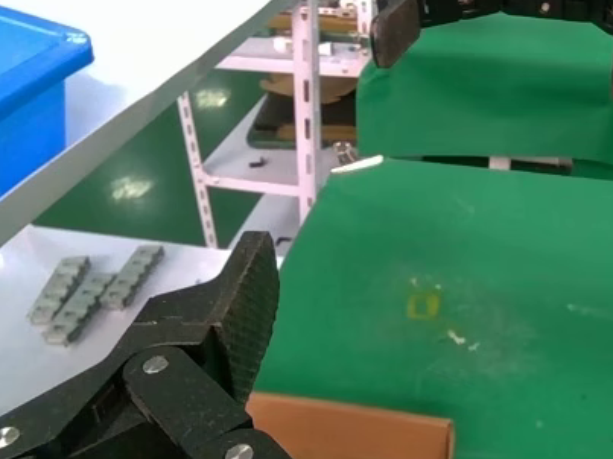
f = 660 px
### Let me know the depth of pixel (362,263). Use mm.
743 millimetres

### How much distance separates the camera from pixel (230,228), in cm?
226.3 centimetres

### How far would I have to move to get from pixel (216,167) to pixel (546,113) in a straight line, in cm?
92.3 centimetres

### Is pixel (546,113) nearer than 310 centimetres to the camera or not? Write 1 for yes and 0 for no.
1

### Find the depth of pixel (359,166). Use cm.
91.7 centimetres

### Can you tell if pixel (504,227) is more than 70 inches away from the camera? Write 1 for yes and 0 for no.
0

